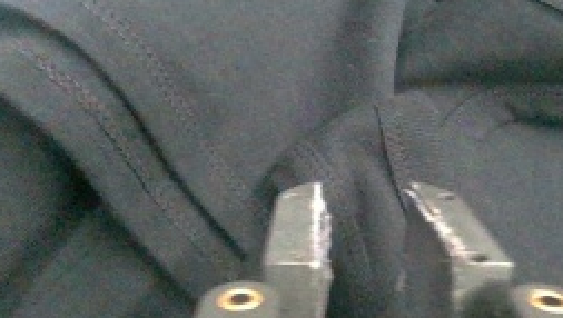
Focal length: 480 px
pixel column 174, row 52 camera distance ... 0.14 m.
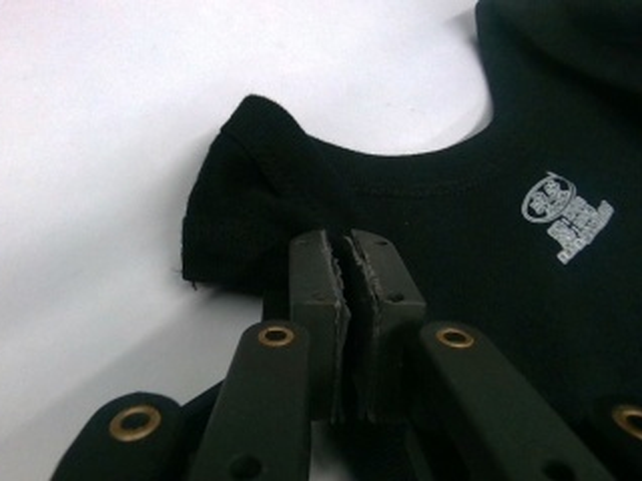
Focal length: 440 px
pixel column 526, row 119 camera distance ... 0.16 m.
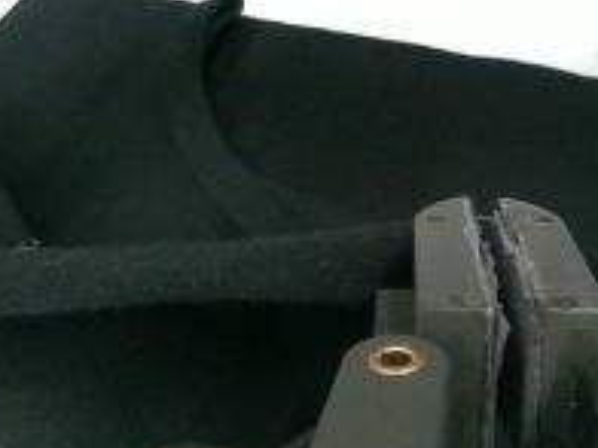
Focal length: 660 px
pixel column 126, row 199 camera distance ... 0.26 m.
